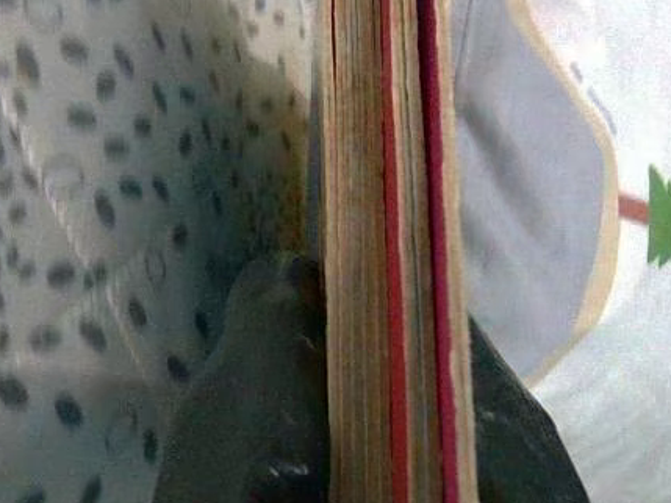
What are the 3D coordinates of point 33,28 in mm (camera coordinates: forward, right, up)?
(117, -58, 43)

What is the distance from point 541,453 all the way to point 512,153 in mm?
205

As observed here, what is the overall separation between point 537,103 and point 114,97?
0.179 metres

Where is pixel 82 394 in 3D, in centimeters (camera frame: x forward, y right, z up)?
(11.6, -4.7, -2.7)

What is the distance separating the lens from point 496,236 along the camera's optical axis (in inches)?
9.70

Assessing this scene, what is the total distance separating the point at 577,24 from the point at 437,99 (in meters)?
0.224

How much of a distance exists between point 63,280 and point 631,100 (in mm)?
226

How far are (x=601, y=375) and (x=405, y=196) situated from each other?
197 mm

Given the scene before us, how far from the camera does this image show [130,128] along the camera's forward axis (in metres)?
0.139

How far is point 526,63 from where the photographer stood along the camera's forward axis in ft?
0.860

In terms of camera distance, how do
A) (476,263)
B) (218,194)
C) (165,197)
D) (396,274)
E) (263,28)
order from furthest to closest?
(476,263) > (263,28) > (218,194) > (165,197) > (396,274)

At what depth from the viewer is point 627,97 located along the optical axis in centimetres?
25.6

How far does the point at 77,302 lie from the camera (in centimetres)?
11.9

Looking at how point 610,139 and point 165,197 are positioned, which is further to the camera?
point 610,139

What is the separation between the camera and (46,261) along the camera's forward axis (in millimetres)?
115

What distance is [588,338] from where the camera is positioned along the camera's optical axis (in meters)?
0.236

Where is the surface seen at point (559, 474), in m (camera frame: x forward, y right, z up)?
(0.064, 0.022, -0.022)

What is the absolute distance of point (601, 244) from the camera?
0.244m

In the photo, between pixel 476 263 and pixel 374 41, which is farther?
pixel 476 263

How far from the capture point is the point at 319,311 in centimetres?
7.3

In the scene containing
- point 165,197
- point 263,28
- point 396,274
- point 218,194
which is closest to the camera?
point 396,274

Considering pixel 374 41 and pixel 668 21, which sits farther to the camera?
pixel 668 21

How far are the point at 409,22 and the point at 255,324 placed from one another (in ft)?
0.122
